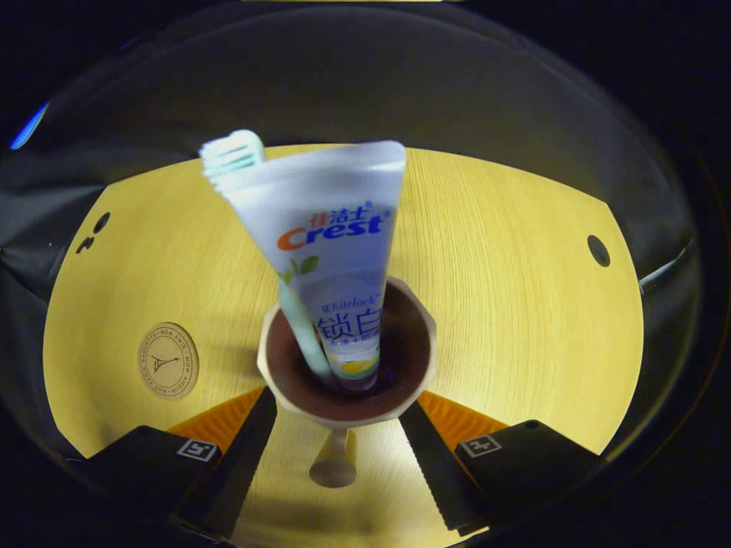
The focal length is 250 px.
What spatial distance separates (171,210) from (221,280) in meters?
0.182

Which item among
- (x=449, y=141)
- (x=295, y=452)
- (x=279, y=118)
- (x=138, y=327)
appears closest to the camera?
(x=295, y=452)

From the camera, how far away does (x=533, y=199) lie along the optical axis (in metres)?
0.281

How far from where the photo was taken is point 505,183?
0.290 m

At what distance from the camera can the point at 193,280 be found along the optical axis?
216 mm

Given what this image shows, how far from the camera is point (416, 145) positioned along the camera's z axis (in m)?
0.287

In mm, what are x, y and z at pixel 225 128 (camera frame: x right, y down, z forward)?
(-184, -234, 239)

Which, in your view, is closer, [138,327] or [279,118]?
[138,327]

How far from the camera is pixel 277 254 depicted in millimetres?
67

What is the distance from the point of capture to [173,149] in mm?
263

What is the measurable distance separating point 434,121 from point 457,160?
93mm

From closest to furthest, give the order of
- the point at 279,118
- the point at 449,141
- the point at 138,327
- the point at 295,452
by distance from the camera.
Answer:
1. the point at 295,452
2. the point at 138,327
3. the point at 279,118
4. the point at 449,141

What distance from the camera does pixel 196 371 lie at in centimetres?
17.4

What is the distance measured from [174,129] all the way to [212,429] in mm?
406

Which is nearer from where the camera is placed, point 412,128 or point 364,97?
point 364,97

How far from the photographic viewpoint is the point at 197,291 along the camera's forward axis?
0.691 feet

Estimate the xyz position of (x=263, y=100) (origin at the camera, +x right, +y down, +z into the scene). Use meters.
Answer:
(-0.107, -0.231, 0.196)

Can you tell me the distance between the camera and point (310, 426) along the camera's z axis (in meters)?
0.163

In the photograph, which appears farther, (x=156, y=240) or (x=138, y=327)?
(x=156, y=240)

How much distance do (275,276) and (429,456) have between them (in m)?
0.205

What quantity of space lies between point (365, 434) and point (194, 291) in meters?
0.229

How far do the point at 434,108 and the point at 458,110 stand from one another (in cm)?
2.8

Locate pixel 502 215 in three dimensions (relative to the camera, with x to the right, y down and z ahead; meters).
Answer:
(0.172, -0.083, 0.263)
